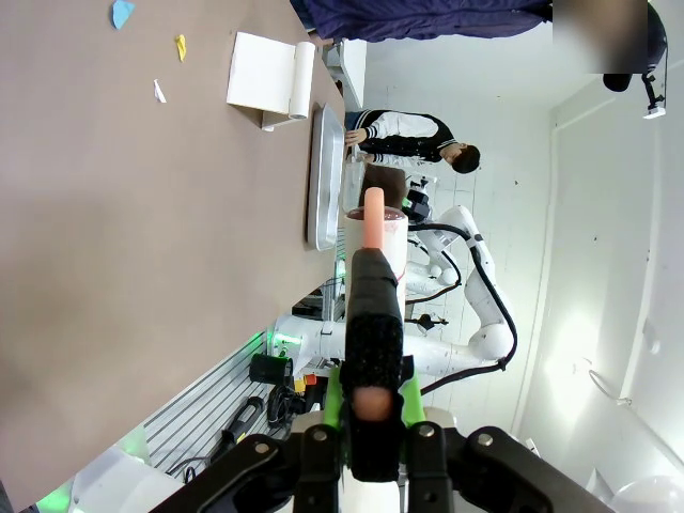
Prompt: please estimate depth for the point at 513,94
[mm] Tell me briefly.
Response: Measured from the camera, the point at 513,94 is 3326 mm away.

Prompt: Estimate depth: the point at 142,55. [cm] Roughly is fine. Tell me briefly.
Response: Along the camera's viewing axis, the point at 142,55 is 27 cm out.

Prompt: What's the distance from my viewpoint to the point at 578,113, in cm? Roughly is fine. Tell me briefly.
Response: Seen from the camera, the point at 578,113 lies at a depth of 283 cm.

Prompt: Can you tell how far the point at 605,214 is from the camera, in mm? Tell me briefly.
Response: The point at 605,214 is at a depth of 2417 mm.

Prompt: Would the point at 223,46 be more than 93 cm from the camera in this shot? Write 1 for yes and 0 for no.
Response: 0

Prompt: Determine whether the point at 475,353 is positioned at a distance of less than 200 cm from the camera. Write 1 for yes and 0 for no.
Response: 1

